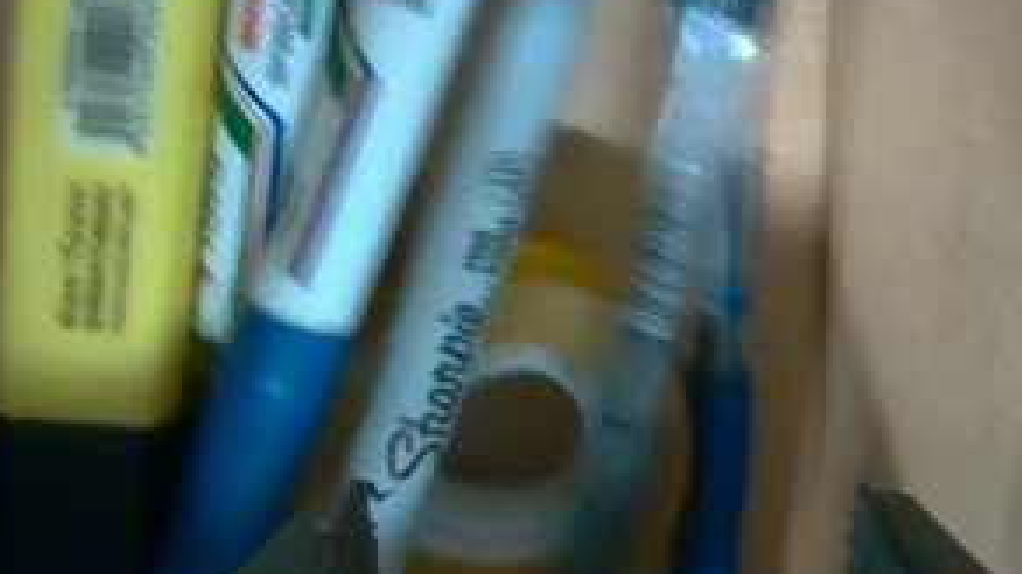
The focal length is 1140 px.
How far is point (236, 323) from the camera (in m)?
0.15
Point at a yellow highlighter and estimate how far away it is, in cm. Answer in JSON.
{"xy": [110, 169], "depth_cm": 14.7}
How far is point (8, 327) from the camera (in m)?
0.15
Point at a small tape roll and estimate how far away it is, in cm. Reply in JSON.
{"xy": [509, 432], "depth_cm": 17.3}
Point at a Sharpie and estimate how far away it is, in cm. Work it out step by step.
Location: (456, 344)
Edges: (413, 257), (499, 286)
Size in pixels = sqrt((499 - 413)^2 + (286 - 257)^2) = 91 px
True size ≈ 1.2 cm
Depth = focal length * true size / size in pixels = 1140 * 1.2 / 91 = 15.0 cm
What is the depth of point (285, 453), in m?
0.15
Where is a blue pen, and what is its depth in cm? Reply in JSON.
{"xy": [705, 201], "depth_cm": 17.4}
